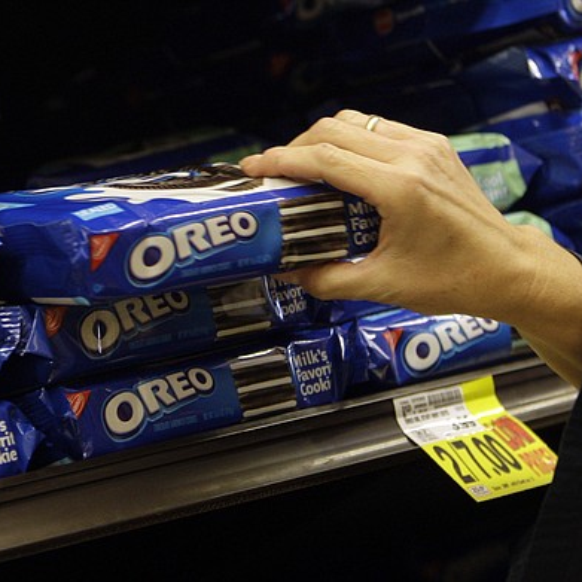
[request] Please, the length of the price tag @ (477, 439) (m)? Reply in plain English.
[reply] 0.11 m end to end.
[request] Need depth of the price tag @ (477, 439) from the camera. Use m. Reply in plain English.
[reply] Approximately 1.26 m.
[request] Tell me the width of the price tag @ (477, 439) in the real world. Use m. Reply in plain English.
[reply] It measures about 0.07 m.
